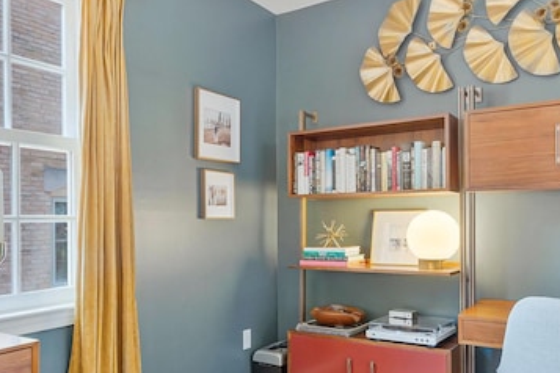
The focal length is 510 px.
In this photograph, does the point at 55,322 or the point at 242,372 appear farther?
the point at 242,372

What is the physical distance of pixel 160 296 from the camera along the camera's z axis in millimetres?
2552

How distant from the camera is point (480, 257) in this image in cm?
281

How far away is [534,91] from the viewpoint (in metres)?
2.77

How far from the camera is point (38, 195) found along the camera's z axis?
2.12 m

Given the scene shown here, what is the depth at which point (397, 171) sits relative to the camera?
284cm

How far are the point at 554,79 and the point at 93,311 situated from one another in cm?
252

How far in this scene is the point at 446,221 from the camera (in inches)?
111

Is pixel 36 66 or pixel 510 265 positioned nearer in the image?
pixel 36 66

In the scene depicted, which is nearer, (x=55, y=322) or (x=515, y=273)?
(x=55, y=322)

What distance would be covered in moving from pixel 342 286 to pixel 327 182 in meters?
0.71

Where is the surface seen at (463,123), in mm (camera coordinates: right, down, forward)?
(936, -316, 2685)

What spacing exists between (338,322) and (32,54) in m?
2.08

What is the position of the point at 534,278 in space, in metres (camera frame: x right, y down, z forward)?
(1.32, 0.49, 2.68)

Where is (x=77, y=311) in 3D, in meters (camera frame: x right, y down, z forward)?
(-0.84, 0.52, 2.03)

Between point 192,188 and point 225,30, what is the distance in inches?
39.8

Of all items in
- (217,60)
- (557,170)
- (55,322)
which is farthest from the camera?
(217,60)

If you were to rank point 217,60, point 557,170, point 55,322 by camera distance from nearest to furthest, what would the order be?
point 55,322 → point 557,170 → point 217,60

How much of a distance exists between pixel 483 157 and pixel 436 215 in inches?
16.9

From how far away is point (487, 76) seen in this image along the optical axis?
2.86 m

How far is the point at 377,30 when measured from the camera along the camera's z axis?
10.6 feet

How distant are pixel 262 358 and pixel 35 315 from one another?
1562mm

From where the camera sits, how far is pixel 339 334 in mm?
2829
